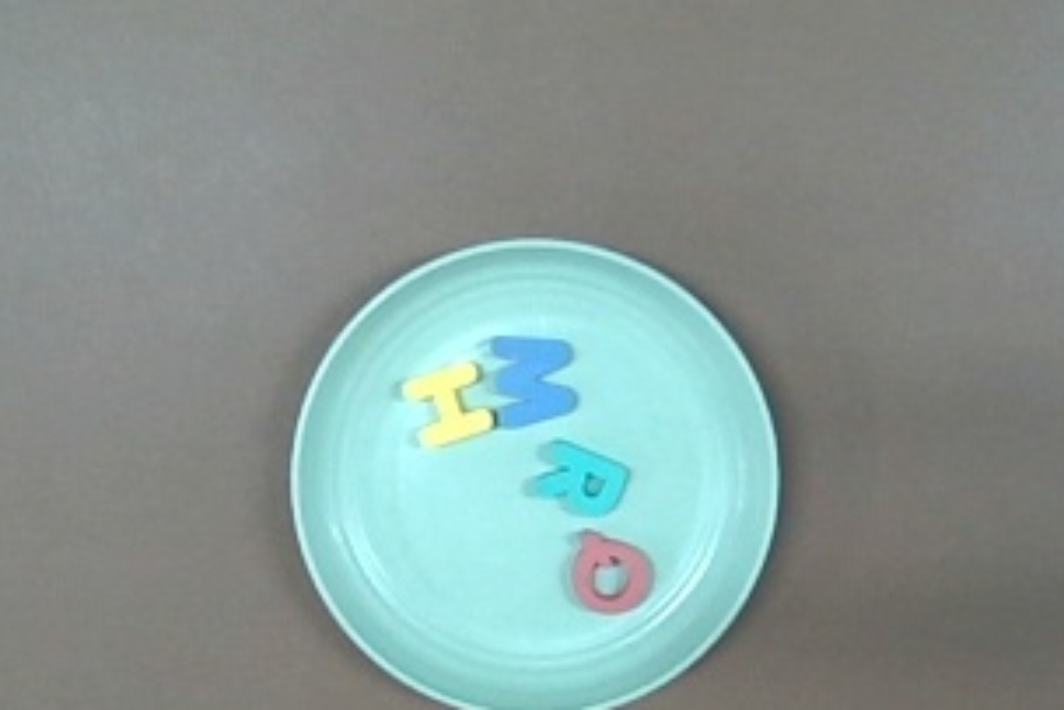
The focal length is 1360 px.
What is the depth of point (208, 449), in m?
0.578
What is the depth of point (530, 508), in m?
0.582
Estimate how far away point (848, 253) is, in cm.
56.9
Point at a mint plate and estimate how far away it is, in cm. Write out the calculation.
Pixel: (446, 596)
Edges: (292, 479), (778, 479)
Apparent size = 778 - 292 = 486 px
Physical size: about 20.0 cm
Distance = focal length * physical size / apparent size = 1360 * 20.0 / 486 = 56.0 cm
